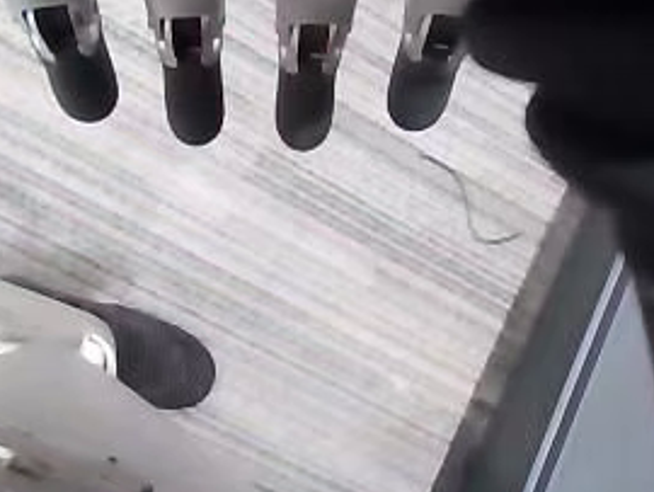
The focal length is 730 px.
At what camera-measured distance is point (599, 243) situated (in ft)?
1.93

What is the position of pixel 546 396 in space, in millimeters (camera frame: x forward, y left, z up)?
(556, -163, -113)

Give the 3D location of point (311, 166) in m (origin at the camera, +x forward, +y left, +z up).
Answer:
(0.589, 0.012, 0.062)

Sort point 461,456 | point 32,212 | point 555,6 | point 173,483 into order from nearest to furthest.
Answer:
1. point 555,6
2. point 173,483
3. point 32,212
4. point 461,456

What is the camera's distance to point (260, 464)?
0.56 m

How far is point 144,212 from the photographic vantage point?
55.2cm

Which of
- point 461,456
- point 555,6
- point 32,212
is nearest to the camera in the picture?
point 555,6

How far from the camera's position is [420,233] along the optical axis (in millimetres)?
608

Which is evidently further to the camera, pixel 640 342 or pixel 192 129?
pixel 640 342

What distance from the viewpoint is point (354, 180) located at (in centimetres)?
59.8

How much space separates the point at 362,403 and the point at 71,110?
448 millimetres

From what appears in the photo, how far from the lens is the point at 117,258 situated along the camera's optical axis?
21.38 inches

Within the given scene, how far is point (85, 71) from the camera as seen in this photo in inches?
6.40

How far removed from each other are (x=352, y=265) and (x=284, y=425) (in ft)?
0.45

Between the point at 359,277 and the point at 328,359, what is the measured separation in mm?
70

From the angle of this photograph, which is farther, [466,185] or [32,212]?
[466,185]

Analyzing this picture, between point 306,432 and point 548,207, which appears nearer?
point 306,432

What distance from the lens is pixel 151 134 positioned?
21.99 inches

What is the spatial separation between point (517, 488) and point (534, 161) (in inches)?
10.63

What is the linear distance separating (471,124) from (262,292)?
0.731 feet

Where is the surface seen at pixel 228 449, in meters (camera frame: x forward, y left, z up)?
(0.554, 0.074, -0.156)

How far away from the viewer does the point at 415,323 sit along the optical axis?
600mm

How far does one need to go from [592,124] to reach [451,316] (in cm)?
55.4
